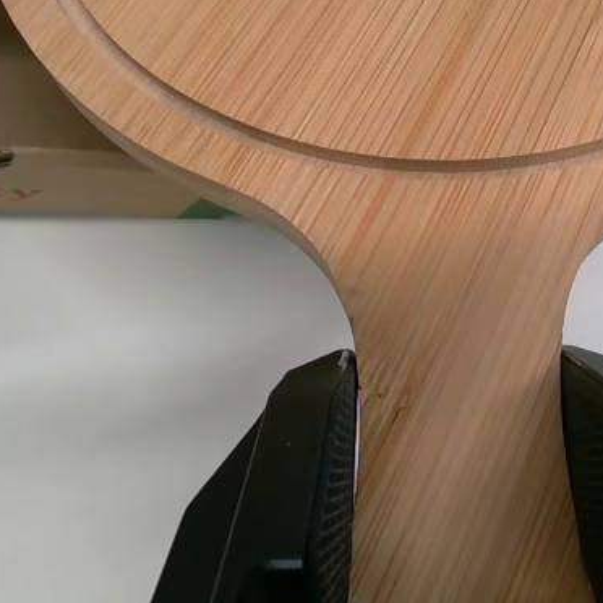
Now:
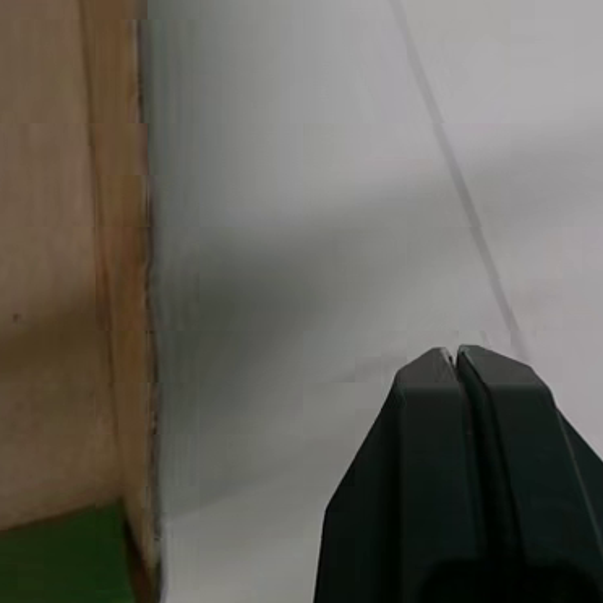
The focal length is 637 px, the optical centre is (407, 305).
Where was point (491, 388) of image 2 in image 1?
on the gripper
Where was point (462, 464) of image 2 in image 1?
on the gripper
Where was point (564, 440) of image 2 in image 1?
on the gripper
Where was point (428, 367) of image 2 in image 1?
on the gripper
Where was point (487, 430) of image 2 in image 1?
on the gripper
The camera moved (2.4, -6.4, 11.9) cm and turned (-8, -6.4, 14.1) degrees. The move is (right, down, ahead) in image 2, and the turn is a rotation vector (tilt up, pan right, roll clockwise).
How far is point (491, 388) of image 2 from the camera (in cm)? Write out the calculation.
Match in image 1: it moves with the camera, so can't triangulate
Depth by eye ≈ 7.4 cm
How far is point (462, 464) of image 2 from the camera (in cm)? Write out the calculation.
Match in image 1: it moves with the camera, so can't triangulate
Depth by eye ≈ 6.5 cm
